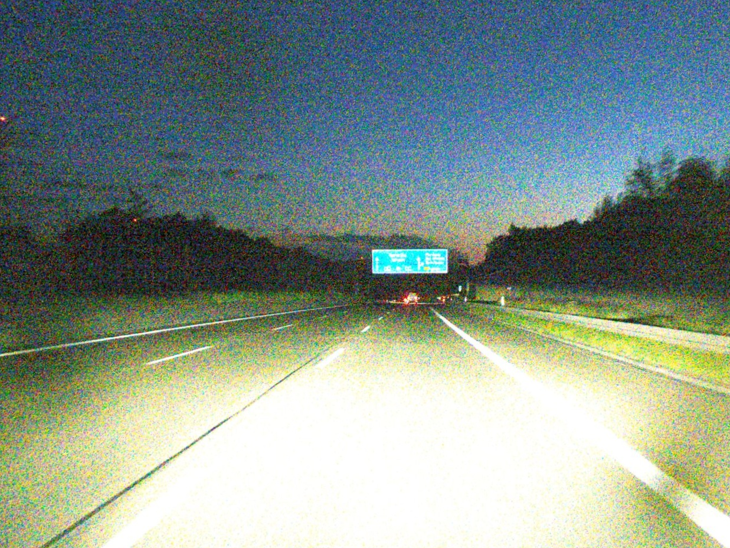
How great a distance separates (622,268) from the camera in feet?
122

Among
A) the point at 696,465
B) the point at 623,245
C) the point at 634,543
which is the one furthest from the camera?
the point at 623,245

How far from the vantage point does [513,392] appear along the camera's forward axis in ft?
48.6

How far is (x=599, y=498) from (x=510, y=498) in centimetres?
69

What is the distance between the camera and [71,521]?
638 centimetres

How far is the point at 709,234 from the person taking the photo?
1032 inches

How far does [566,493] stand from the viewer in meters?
7.29

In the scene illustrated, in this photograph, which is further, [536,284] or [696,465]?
[536,284]

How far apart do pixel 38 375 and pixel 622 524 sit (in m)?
12.7

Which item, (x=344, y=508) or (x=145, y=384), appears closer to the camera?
(x=344, y=508)

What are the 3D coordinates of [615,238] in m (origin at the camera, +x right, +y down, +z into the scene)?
(10.24, -1.37, 38.47)

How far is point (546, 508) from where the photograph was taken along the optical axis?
6762 mm

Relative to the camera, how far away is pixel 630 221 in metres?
35.8

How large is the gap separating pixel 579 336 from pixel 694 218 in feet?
16.5

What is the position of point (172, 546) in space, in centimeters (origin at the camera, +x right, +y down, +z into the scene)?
(-115, 155, 575)

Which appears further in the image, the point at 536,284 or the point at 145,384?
the point at 536,284

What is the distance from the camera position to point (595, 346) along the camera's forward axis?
2638 centimetres

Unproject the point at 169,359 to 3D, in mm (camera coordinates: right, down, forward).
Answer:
(-4182, 1765, 20753)

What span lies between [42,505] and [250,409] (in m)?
5.59

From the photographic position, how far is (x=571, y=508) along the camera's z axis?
22.3 feet

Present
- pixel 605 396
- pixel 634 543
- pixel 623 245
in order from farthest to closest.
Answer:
pixel 623 245, pixel 605 396, pixel 634 543

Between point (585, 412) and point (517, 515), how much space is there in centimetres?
608

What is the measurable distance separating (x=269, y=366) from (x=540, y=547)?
44.9ft
